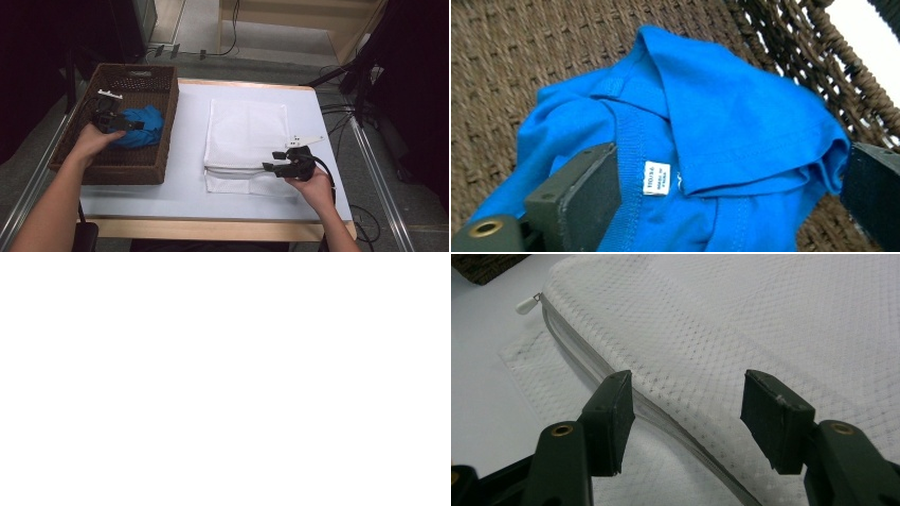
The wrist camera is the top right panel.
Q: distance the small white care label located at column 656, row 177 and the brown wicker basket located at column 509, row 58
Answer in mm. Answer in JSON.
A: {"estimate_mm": 131}
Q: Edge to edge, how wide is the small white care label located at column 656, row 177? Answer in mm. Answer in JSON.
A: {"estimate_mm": 12}
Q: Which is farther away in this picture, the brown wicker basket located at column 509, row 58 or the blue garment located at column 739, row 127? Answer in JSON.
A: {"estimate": "brown wicker basket"}
